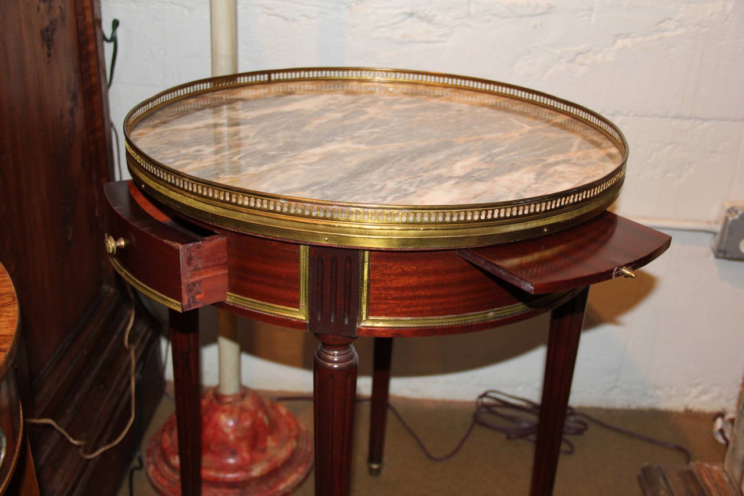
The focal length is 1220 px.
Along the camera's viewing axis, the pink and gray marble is 1.61 m out.
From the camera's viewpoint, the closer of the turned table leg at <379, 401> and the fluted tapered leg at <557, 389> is the fluted tapered leg.
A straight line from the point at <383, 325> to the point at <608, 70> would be 0.82 m long.
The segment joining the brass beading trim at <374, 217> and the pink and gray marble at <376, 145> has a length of 0.26 m.
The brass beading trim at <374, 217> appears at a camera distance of 1.36 m.
